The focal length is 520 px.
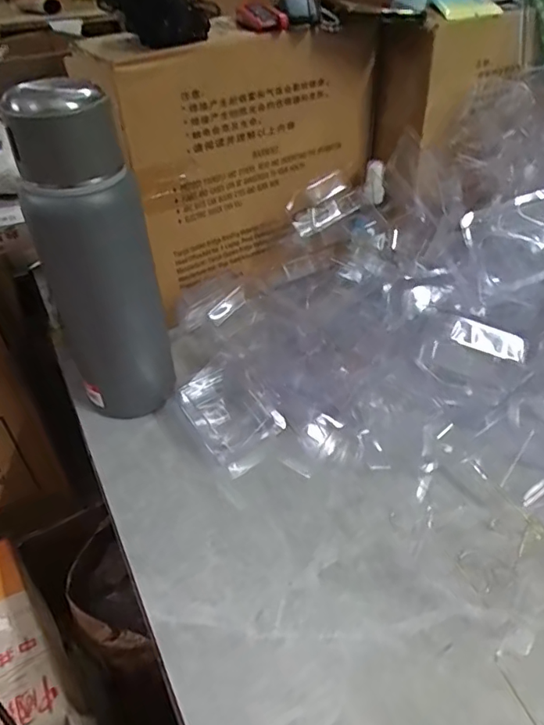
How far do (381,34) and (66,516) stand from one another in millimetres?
751

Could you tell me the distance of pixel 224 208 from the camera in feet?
1.786

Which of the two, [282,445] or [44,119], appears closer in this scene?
[44,119]

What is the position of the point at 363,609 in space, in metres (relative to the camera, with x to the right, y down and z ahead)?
(0.061, 0.164, 0.357)

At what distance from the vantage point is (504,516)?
0.398 metres

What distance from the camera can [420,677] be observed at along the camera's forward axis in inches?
12.82

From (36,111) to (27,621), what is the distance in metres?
0.570

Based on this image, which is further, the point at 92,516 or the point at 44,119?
the point at 92,516

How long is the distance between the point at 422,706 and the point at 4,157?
556mm

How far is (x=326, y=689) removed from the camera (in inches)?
12.75

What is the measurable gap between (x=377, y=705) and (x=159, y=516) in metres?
0.197

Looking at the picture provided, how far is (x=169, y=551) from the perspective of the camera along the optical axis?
0.390 m

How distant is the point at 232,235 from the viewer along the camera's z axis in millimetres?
567

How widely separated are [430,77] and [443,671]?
0.498m

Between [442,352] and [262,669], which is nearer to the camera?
[262,669]

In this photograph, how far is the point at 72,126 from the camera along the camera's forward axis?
0.353 meters

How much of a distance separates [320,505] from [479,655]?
0.460 feet

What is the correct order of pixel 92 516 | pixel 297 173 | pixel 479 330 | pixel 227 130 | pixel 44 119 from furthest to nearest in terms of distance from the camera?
pixel 92 516 → pixel 297 173 → pixel 227 130 → pixel 479 330 → pixel 44 119

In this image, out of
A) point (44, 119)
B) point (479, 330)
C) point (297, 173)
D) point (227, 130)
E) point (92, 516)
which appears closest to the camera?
point (44, 119)

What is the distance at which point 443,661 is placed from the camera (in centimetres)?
33.1

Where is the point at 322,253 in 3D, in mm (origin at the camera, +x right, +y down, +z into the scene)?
(56, -121, 572)

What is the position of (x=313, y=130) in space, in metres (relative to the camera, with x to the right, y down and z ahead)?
(0.044, -0.245, 0.541)

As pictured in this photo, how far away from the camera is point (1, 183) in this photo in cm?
47.2
